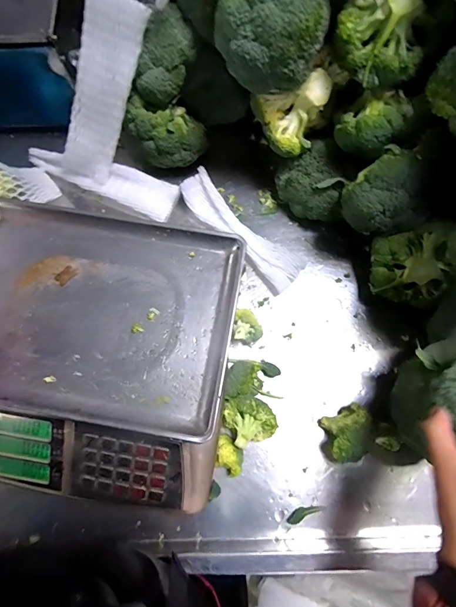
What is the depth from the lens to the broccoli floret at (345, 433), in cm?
47.3
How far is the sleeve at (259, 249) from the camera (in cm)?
56.6
